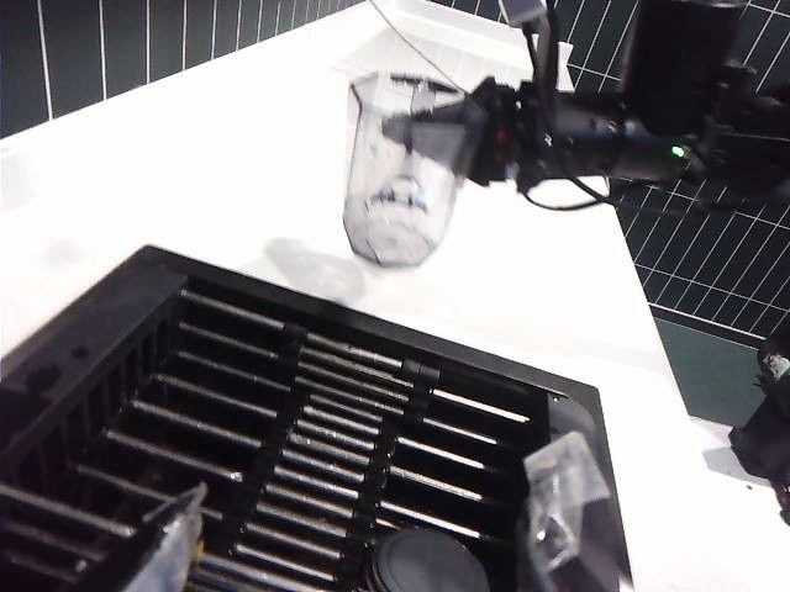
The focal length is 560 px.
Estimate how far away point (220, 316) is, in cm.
44.8
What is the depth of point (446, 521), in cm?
40.7
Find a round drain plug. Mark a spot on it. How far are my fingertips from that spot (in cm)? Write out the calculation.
Where the fingertips would meet: at (350, 521), depth ≈ 9.5 cm
Round drain plug: at (415, 561), depth ≈ 35.7 cm
Ahead = object depth − fingertip depth = 35.7 − 9.5 = 26.2 cm
Right of the fingertips ≈ 1.5 cm
Down from the fingertips ≈ 13.0 cm
Total distance = √(ahead² + right² + down²) = √(26.2² + 1.5² + 13.0²) = 29.3 cm
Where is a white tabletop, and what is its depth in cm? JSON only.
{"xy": [222, 159], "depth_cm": 64.5}
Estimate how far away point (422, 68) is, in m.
1.240
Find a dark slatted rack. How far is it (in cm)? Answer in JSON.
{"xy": [307, 419], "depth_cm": 44.9}
